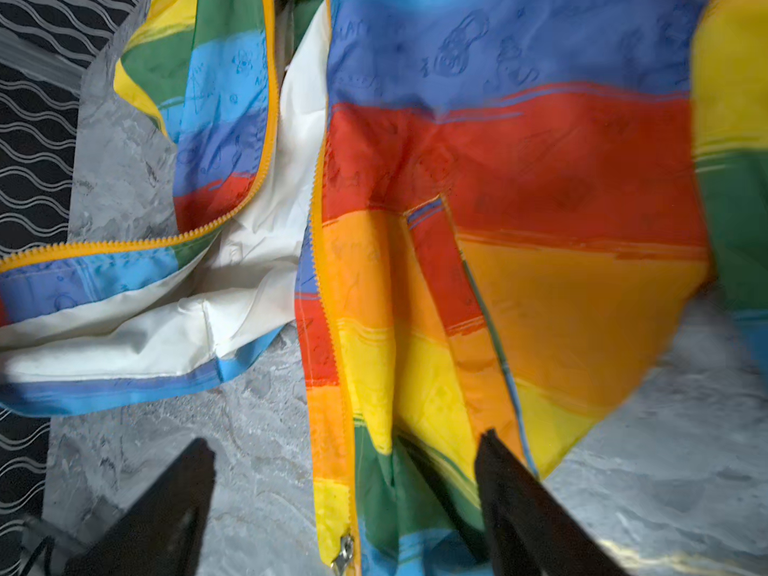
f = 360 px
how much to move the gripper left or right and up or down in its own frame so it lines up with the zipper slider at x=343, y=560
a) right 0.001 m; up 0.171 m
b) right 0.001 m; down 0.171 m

b) right 0.001 m; down 0.171 m

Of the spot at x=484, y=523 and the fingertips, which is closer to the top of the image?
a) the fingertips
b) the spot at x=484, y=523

a) the fingertips

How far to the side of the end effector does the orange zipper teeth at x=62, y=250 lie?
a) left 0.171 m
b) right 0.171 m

a) left 0.171 m

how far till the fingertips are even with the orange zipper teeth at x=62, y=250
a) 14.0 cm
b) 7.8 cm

a) 14.0 cm

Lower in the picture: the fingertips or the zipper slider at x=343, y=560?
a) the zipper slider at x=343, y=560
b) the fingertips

a) the zipper slider at x=343, y=560

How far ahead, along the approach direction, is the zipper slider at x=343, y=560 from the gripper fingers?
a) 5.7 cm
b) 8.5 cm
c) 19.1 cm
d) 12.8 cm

a) 5.7 cm

